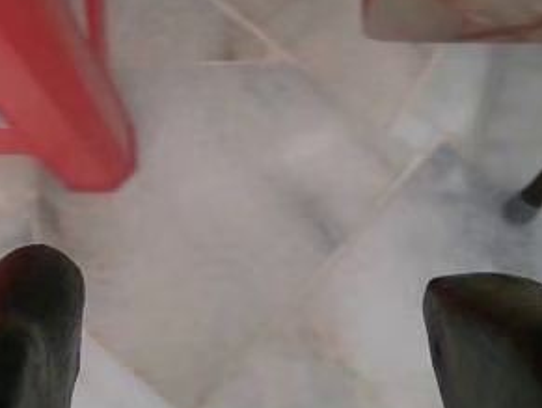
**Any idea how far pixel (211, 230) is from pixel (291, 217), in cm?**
Approx. 7.1 centimetres

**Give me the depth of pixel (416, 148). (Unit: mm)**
Approx. 691 millimetres

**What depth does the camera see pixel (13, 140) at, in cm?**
Approx. 54.4 centimetres

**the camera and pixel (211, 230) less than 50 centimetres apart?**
No

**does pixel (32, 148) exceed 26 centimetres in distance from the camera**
Yes

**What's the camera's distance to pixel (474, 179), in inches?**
Approx. 27.1 inches

